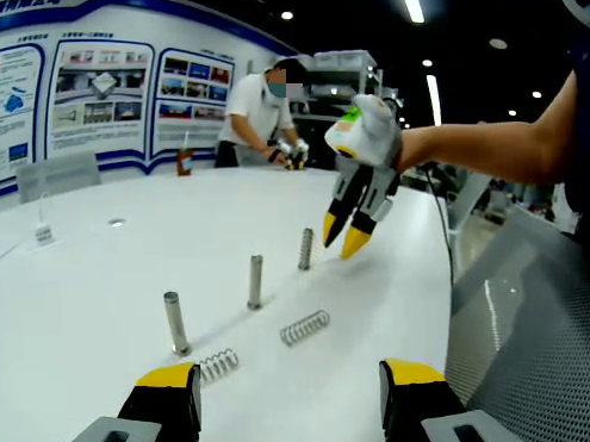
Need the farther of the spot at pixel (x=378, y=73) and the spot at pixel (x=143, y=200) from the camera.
The spot at pixel (x=378, y=73).

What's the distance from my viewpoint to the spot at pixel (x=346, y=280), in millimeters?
~329 mm.

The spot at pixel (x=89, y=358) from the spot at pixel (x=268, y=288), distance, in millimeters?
~211 mm.

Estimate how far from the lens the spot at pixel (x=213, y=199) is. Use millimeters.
~660 mm.

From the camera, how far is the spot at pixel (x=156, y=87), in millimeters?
~1834 mm.

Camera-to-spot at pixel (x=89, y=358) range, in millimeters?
~136 mm.

